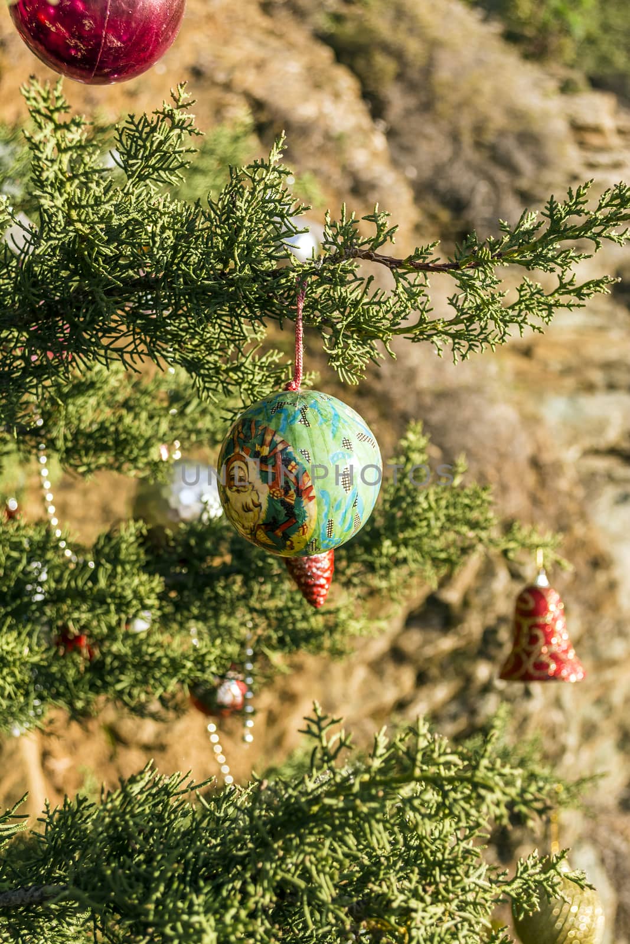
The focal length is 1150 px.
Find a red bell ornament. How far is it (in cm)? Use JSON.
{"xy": [541, 638], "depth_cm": 65.3}
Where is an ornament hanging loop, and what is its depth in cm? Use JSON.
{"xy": [299, 339], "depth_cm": 45.4}
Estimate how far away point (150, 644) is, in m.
0.606
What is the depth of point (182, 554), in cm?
64.5
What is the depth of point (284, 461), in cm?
43.3
